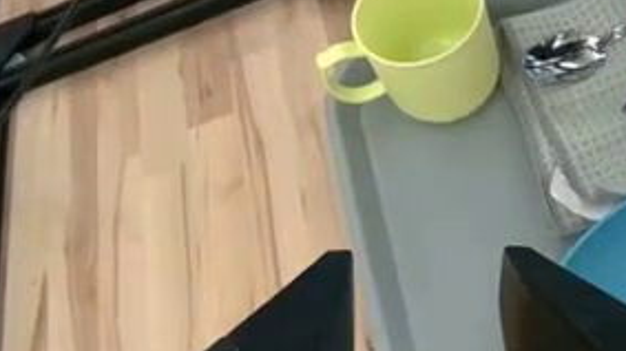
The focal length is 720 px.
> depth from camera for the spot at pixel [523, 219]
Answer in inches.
About 18.1 in from the camera.
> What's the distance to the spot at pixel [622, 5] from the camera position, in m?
About 0.484 m from the camera.
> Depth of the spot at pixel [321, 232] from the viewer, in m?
Depth: 0.517 m.
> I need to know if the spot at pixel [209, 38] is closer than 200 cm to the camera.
yes
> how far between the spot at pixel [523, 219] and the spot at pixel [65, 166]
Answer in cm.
Straight line: 40.0 cm.
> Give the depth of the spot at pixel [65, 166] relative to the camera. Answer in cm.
About 64.5 cm from the camera.
